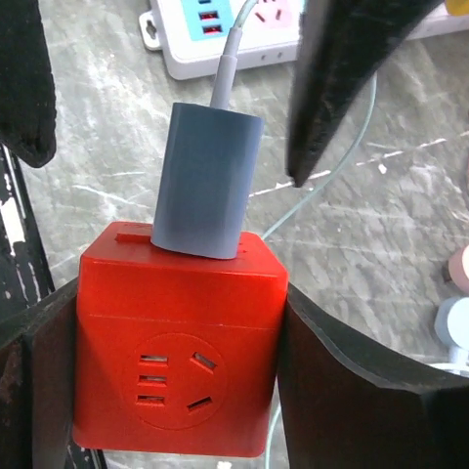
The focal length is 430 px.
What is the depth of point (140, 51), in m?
0.305
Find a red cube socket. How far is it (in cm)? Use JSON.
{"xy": [177, 381], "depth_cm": 12.0}
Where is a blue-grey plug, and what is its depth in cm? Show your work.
Pixel: (206, 181)
Endpoints: (192, 254), (219, 110)
Span in the image = √((219 − 192)² + (254 − 110)²) = 147 px
Physical span ≈ 4.1 cm
Distance = focal length × physical span ÷ span in the image = 430 × 4.1 ÷ 147 = 12.0 cm
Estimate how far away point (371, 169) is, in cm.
32.3
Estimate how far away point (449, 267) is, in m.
0.303
